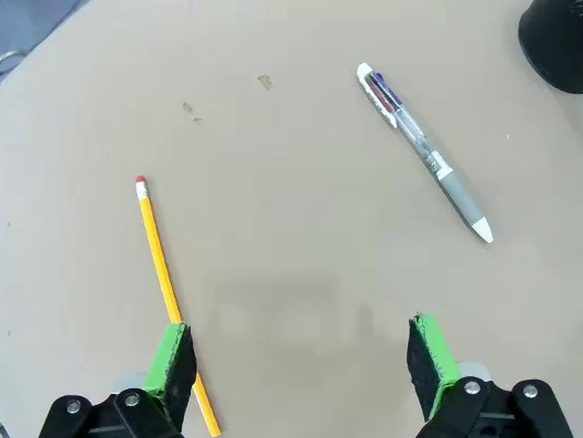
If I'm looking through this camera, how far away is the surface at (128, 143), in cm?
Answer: The camera is 27.7cm from the surface at (128, 143).
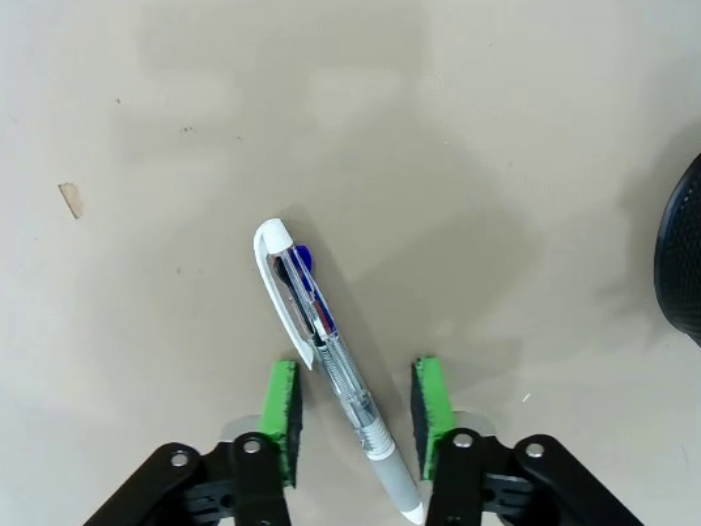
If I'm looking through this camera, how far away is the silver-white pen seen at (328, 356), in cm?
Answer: The camera is 14.6cm from the silver-white pen seen at (328, 356).
